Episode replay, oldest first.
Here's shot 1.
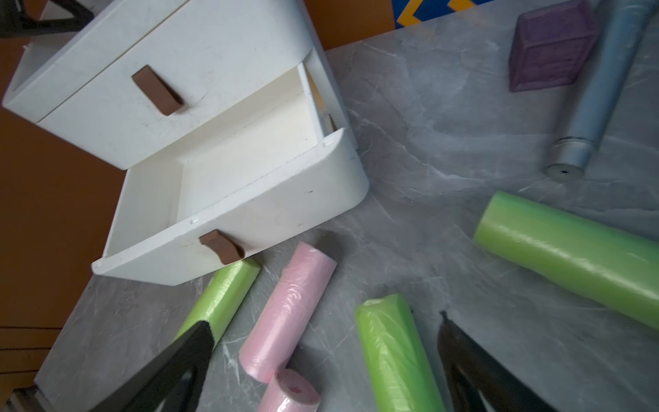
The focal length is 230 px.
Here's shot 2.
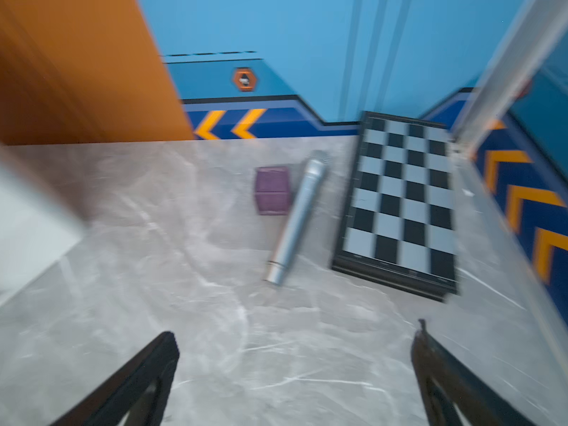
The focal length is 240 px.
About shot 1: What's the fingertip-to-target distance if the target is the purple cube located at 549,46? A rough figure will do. 0.33 meters
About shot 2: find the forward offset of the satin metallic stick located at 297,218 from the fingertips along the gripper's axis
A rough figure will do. 0.26 meters
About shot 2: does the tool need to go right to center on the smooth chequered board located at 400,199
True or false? true
